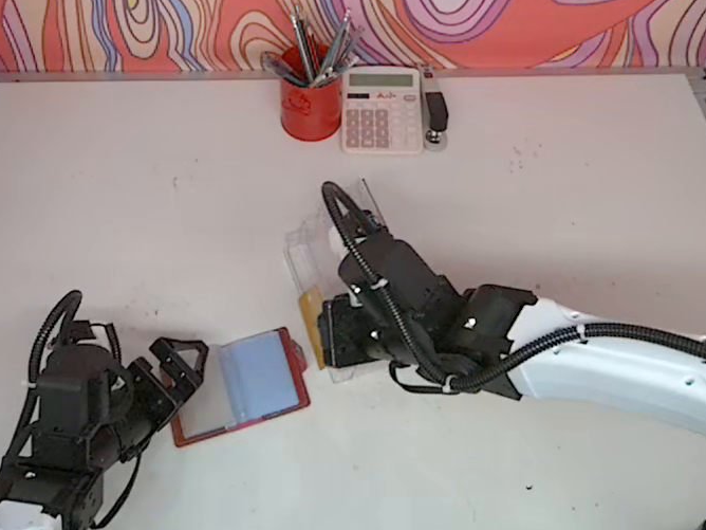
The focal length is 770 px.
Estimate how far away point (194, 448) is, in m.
0.865
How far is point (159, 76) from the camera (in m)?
1.275
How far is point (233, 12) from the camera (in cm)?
119.8
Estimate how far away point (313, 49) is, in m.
1.113
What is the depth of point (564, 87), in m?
1.242
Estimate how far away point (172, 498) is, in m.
0.848
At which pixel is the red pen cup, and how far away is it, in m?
(308, 113), 1.110 m
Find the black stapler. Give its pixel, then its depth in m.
(437, 113), 1.132 m
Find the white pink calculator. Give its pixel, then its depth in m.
(382, 108), 1.176 m
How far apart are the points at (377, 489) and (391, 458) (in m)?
0.035
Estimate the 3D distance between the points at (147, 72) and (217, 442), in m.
0.636
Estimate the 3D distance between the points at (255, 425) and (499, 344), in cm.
39.6
